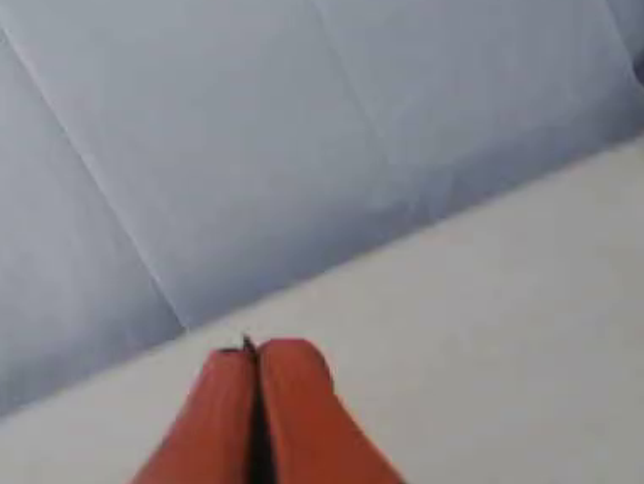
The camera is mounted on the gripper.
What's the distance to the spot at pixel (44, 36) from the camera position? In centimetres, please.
67.8 centimetres.
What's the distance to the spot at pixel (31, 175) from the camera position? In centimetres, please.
72.7 centimetres.
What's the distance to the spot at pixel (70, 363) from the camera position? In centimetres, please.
81.4 centimetres.
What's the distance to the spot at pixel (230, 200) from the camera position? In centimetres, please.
76.9 centimetres.
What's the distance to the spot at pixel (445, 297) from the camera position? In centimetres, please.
62.8 centimetres.
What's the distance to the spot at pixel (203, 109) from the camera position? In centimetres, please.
72.8 centimetres.
